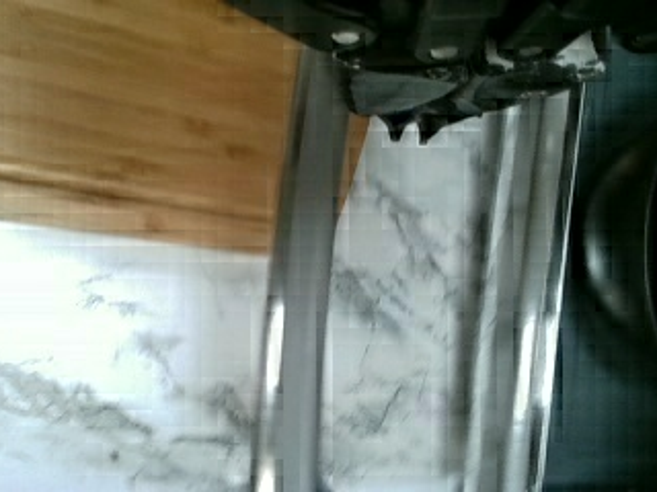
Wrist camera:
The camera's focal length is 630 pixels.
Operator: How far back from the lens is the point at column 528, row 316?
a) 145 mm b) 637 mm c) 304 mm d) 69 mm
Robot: c
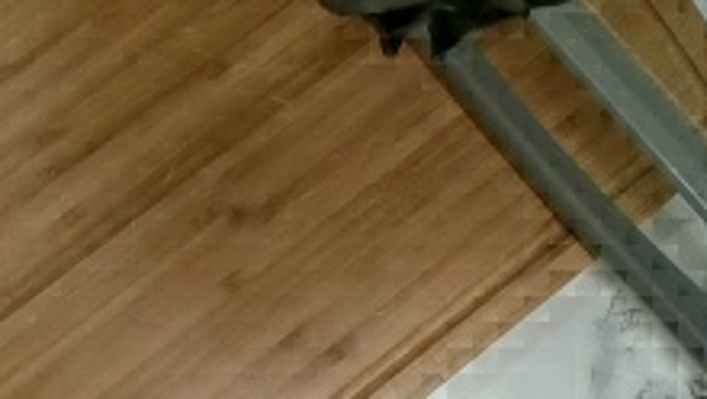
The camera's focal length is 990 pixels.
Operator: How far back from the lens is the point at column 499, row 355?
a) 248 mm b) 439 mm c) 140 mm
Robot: b
